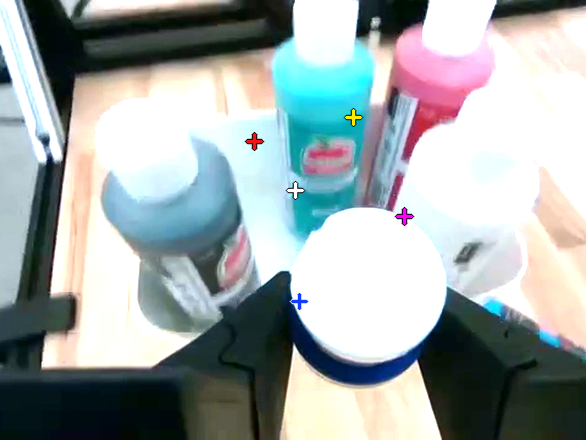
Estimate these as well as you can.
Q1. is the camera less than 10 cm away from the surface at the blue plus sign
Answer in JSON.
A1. {"estimate": true}

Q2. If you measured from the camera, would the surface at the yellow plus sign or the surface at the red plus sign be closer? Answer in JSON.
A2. {"estimate": "surface at the yellow plus sign"}

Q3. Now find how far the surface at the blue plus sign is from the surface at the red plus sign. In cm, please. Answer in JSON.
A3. {"estimate_cm": 21.1}

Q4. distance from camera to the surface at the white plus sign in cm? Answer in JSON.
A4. {"estimate_cm": 24.2}

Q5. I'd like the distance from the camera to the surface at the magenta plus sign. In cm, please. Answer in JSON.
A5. {"estimate_cm": 16.8}

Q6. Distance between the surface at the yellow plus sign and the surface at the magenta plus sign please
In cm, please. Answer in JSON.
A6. {"estimate_cm": 5.8}

